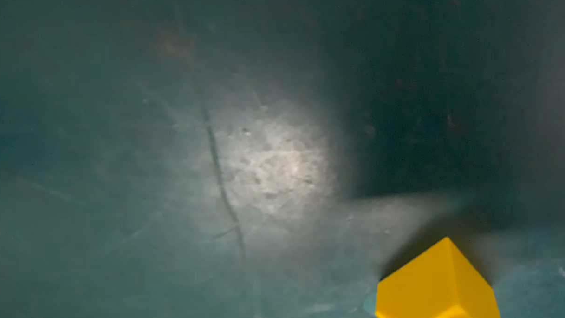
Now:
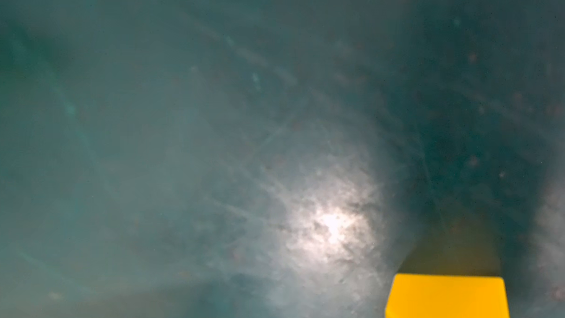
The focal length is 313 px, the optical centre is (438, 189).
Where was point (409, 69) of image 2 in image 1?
out of view
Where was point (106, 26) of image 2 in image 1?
out of view
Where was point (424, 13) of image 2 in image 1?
out of view
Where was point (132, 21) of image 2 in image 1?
out of view
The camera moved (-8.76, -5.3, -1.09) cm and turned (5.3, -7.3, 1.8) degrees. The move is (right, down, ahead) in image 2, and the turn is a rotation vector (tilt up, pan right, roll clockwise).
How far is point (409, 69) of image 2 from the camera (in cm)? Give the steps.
Same point in image 1: out of view, so can't triangulate
Depth by eye ~ 7.0 cm
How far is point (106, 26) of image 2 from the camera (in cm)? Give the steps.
Same point in image 1: out of view, so can't triangulate
Depth by eye ~ 6.7 cm
